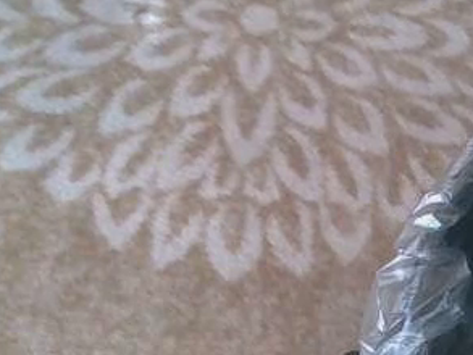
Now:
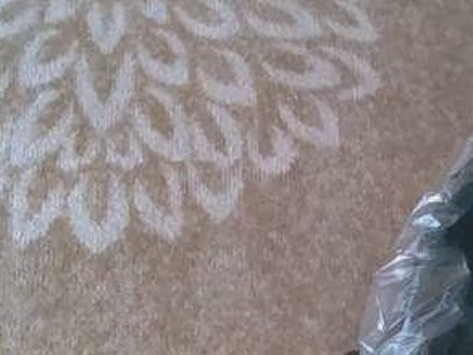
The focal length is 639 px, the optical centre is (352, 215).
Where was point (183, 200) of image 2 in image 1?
[313, 239]
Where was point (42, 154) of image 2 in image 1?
[186, 181]
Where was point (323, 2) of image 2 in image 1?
[455, 63]
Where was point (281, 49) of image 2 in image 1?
[414, 103]
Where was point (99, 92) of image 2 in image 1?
[242, 128]
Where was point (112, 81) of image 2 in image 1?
[255, 119]
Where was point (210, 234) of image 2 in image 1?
[337, 274]
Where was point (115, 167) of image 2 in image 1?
[252, 200]
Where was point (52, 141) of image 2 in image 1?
[196, 169]
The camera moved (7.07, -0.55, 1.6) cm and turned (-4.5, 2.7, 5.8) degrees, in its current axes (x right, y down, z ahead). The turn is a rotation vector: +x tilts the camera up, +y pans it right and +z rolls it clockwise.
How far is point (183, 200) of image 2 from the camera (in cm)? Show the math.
Same point in image 1: (313, 239)
Lens distortion: small
Corrected for the turn = (313, 239) rotated by (4.5, -2.7, -5.8) degrees = (283, 194)
Shift in x = 283 - 183 = 100 px
Pixels from centre = 283 - 352 = -69 px
Depth = (focal length * move right - pixels from centre * move ahead) / shift = (639 * 7.07 - (-69) * 1.6) / 100 = (4517.73 - (-110.4)) / 100 = 4628.13 / 100 = 46.3 cm
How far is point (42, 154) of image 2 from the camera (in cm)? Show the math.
Same point in image 1: (186, 181)
Lens distortion: small
Corrected for the turn = (186, 181) rotated by (4.5, -2.7, -5.8) degrees = (147, 149)
Shift in x = 147 - 42 = 105 px
Pixels from centre = 147 - 352 = -205 px
Depth = (focal length * move right - pixels from centre * move ahead) / shift = (639 * 7.07 - (-205) * 1.6) / 105 = (4517.73 - (-328)) / 105 = 4845.73 / 105 = 46.1 cm
